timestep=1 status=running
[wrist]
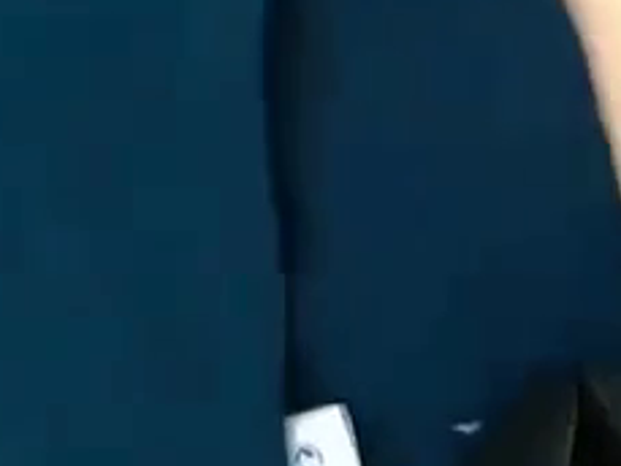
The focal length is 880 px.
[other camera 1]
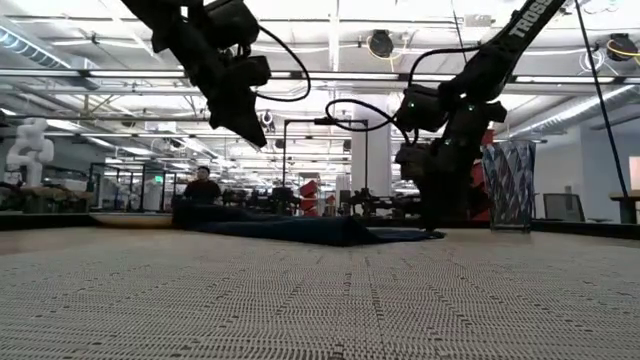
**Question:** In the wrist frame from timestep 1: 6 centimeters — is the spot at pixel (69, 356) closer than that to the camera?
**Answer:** nope

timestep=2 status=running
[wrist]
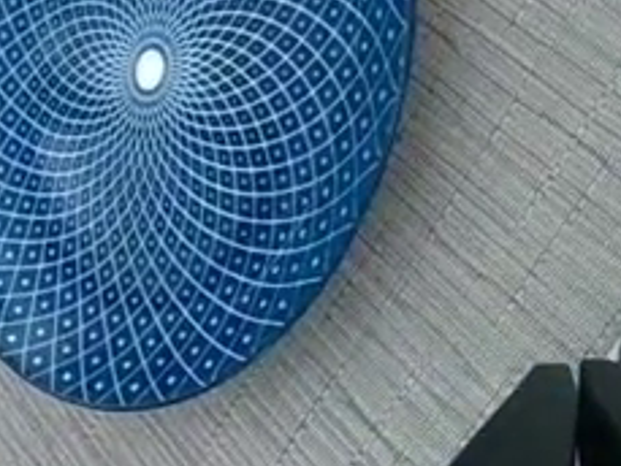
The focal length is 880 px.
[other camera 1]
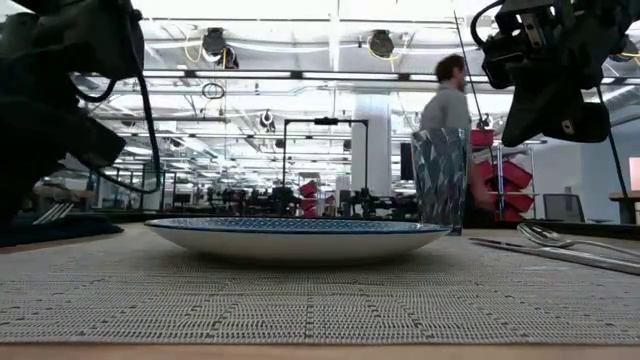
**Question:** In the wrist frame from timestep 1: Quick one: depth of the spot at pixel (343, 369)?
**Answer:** It's about 11.3 centimeters away.

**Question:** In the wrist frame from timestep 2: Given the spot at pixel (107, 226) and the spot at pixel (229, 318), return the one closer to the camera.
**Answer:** The spot at pixel (229, 318) is closer to the camera.

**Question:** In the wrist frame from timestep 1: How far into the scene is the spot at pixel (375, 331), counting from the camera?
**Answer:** The spot at pixel (375, 331) sits about 11.0 centimeters away.

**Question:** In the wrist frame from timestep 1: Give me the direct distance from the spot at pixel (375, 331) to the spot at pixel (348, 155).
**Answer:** About 2.2 centimeters apart.

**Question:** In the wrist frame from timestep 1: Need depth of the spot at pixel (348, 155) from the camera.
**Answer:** It's about 10.9 centimeters away.

